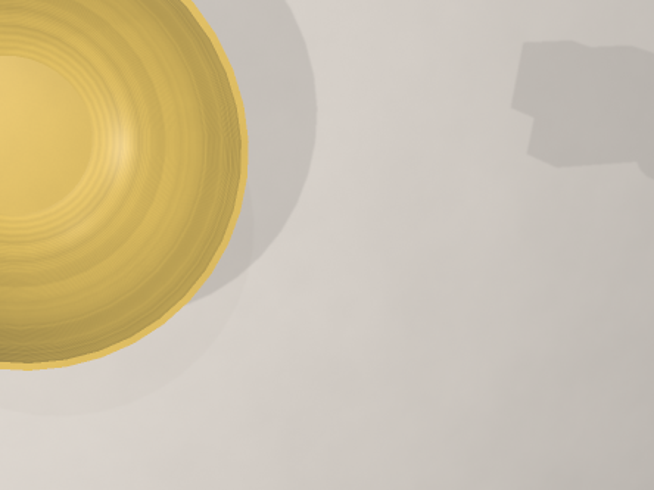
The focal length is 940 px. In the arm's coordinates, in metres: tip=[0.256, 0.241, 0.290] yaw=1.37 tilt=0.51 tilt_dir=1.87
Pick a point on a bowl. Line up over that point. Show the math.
Bowl: pixel (15, 168)
Where the gripper would land: (6, 140)
Error right in the picture ≈ 0.002 m
Error up in the picture ≈ -0.011 m
Picture right, in the arm's axes = (cos(yaw), sin(yaw)) = (cos(1.37), sin(1.37)) = (0.199, 0.980)
Picture up, in the arm's axes = (-sin(yaw), cos(yaw)) = (-0.980, 0.199)
Move = error right · picture right + error up · picture up = 0.002 · (0.199, 0.980) + (-0.011) · (-0.980, 0.199) = (0.011, 0.000) m
New position = tip + move = (0.256, 0.241) + (0.011, 0.000) = (0.267, 0.241) m
Length of the move = √(0.011² + 0.000²) = 0.011 m
Lined up to begin with (within 0.02 m)? 0.011 < 0.02, so yes
